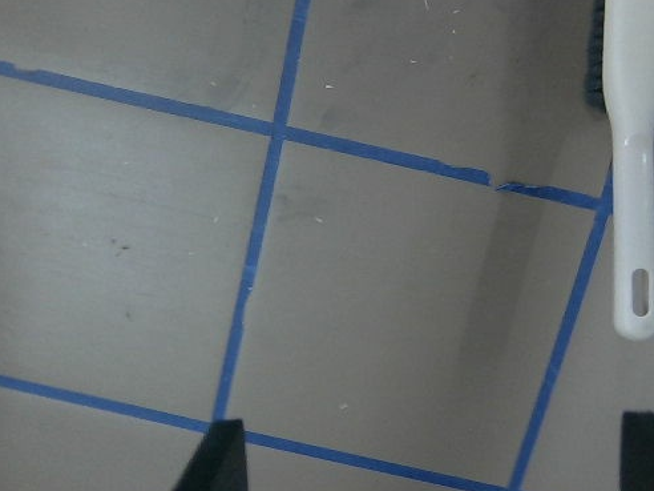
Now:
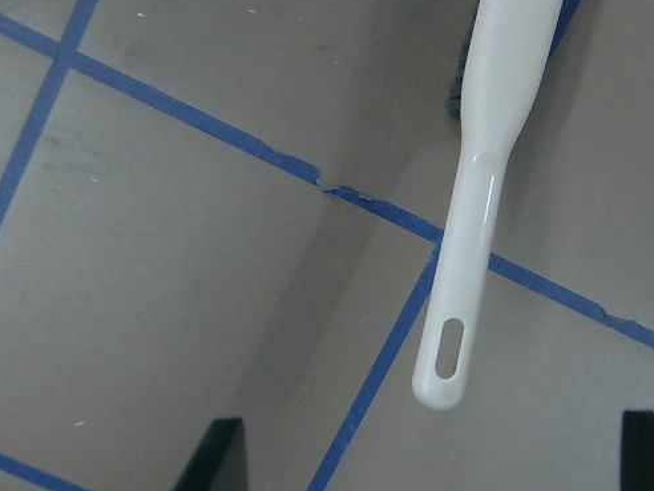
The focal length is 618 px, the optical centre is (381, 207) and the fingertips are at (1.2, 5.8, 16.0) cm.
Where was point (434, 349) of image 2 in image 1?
[627, 295]
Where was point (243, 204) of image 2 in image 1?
[435, 213]
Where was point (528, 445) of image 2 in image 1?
out of view
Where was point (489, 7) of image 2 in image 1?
[615, 10]
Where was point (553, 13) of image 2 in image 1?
out of view
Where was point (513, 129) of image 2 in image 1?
[653, 110]
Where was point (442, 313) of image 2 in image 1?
[628, 266]
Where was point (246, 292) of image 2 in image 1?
[450, 281]
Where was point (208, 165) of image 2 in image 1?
[402, 190]
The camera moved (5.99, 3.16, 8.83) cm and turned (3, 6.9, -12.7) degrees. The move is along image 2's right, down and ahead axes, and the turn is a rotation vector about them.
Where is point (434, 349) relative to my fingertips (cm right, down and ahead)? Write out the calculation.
Same point in image 1: (627, 295)
Lens distortion: small
With the camera's turn undone = (627, 295) rotated by (-3, -6.9, 12.7) degrees = (519, 367)
Parallax in x = 519 - 434 = 85 px
Pixels from centre = 519 - 381 = 138 px
Depth = (focal length * move right - pixels from centre * move ahead) / parallax = (618 * 5.99 - 138 * 8.83) / 85 = (3701.82 - 1218.54) / 85 = 2483.28 / 85 = 29.2 cm
Right of the camera = (x - centre x) * depth / focal length = (434 - 381) * 29.2 / 618 = 2.5 cm
Down from the camera = (y - centre y) * depth / focal length = (349 - 207) * 29.2 / 618 = 6.7 cm
Offset = (right, down, depth) - fingertips = (2.5, 6.7, 29.2) - (1.2, 5.8, 16.0) = (1.3, 0.9, 13.2) cm
Would the fingertips close on that exact spot? no
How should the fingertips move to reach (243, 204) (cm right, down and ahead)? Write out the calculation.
Same point in image 1: (435, 213)
Lens distortion: small
With the camera's turn undone = (435, 213) rotated by (-3, -6.9, 12.7) degrees = (355, 249)
Parallax in x = 355 - 243 = 112 px
Pixels from centre = 355 - 381 = -26 px
Depth = (focal length * move right - pixels from centre * move ahead) / parallax = (618 * 5.99 - (-26) * 8.83) / 112 = (3701.82 - (-229.58)) / 112 = 3931.4 / 112 = 35.1 cm
Right of the camera = (x - centre x) * depth / focal length = (243 - 381) * 35.1 / 618 = -7.8 cm
Down from the camera = (y - centre y) * depth / focal length = (204 - 207) * 35.1 / 618 = -0.2 cm
Offset = (right, down, depth) - fingertips = (-7.8, -0.2, 35.1) - (1.2, 5.8, 16.0) = (-9.0, -6.0, 19.1) cm
Would the fingertips close on that exact spot? no
